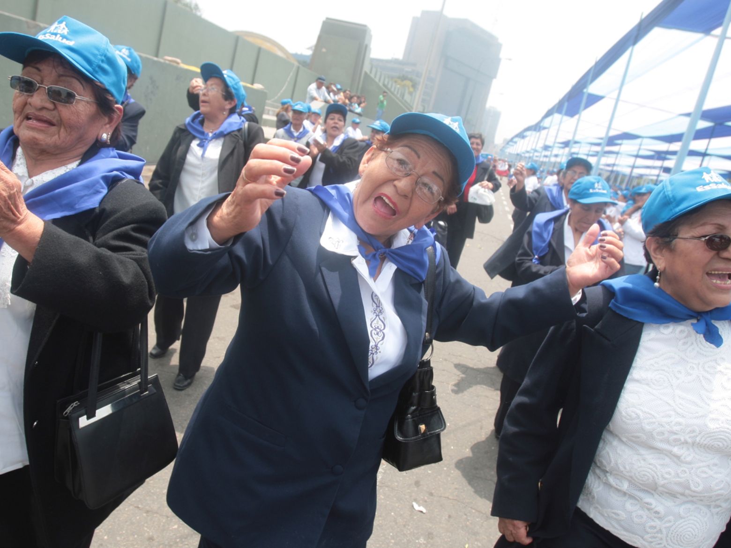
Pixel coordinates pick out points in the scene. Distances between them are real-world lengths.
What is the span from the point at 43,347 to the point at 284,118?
9.16m

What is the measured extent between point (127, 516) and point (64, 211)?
1.83m

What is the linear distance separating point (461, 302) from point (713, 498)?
107 centimetres

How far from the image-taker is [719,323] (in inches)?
76.2

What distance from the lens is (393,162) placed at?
1.70 m

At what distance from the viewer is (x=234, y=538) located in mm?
1614

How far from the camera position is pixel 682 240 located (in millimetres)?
1941

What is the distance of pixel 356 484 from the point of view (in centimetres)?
175

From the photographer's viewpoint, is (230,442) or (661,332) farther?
(661,332)

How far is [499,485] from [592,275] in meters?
0.91

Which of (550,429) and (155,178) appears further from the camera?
(155,178)

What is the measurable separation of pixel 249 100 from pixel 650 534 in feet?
51.5

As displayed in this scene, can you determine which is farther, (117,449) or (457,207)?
(457,207)

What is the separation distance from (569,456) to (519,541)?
41 centimetres

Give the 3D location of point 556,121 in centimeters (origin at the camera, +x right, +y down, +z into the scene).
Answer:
(1206, -964, 3435)

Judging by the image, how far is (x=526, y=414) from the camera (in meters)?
2.11

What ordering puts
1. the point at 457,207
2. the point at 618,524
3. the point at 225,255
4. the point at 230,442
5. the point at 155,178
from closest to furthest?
the point at 225,255, the point at 230,442, the point at 618,524, the point at 155,178, the point at 457,207

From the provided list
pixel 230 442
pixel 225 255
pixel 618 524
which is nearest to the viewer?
pixel 225 255

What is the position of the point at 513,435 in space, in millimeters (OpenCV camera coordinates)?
(578, 634, 2124)

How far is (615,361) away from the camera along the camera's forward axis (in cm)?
192

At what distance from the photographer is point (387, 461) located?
6.14 feet

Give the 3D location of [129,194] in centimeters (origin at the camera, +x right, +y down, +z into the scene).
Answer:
(-79, -27, 180)

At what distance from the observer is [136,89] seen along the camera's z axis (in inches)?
392
